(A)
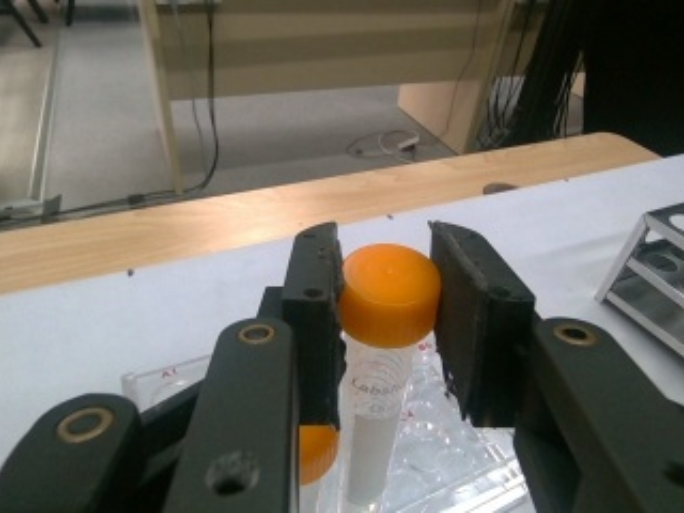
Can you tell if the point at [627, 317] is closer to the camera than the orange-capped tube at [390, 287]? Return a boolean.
False
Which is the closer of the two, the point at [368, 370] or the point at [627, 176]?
The point at [368, 370].
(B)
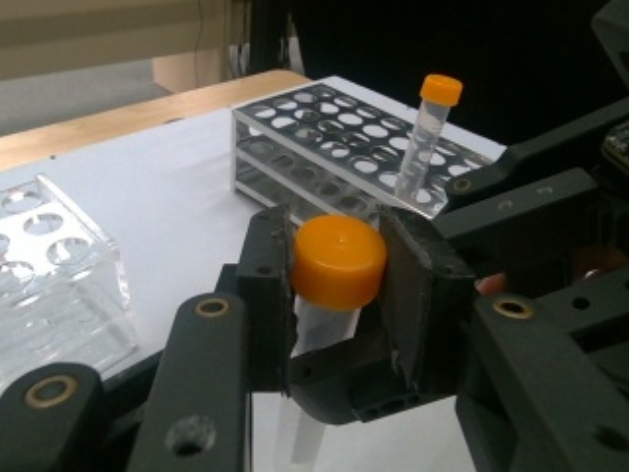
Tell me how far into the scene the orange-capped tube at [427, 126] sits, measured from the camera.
~25.3 centimetres.
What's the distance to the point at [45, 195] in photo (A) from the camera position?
~152.9 centimetres.
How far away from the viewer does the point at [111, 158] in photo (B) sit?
~36.9 centimetres.
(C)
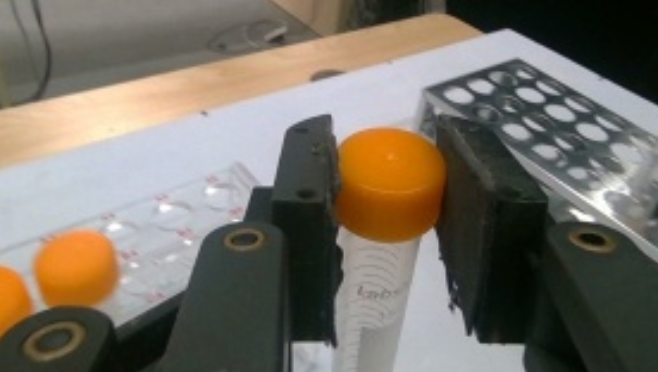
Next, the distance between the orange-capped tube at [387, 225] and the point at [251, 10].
~221.2 centimetres.
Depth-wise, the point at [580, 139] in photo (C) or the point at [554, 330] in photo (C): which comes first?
The point at [554, 330] in photo (C).
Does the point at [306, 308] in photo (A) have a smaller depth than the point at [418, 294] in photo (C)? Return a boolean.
True
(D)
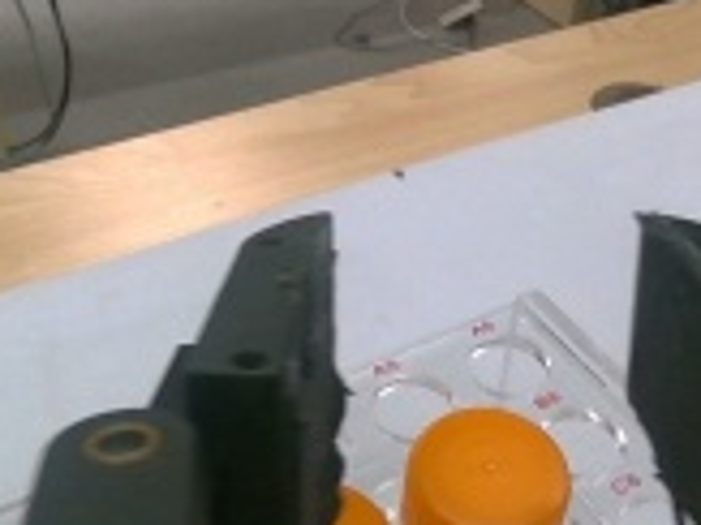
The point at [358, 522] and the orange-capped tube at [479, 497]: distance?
~1.6 centimetres.
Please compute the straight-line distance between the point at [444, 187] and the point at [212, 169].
~10.6 centimetres.
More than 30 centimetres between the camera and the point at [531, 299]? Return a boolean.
False
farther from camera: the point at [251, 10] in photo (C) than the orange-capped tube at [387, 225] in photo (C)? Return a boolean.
True
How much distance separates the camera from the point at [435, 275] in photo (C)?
~31.1 centimetres.
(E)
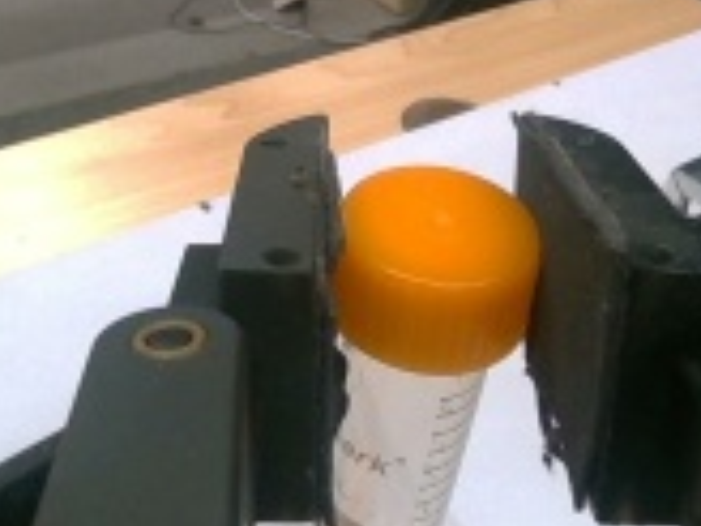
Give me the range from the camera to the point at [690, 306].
~7.7 centimetres.
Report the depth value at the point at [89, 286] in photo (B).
~18.2 centimetres.
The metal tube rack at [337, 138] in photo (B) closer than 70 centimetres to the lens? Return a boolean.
True
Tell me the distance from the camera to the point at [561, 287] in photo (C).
~6.7 centimetres.
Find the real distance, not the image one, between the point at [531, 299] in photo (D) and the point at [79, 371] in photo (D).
~15.1 centimetres.
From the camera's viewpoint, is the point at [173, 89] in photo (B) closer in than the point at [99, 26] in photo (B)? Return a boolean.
False
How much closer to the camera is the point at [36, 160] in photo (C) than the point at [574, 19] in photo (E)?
21.7 centimetres.
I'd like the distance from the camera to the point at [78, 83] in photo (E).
~162.9 centimetres.
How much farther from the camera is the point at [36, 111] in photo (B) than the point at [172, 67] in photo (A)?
47.2 centimetres.
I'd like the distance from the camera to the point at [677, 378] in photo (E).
~8.0 centimetres.
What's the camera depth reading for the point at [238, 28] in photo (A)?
~130.5 centimetres.
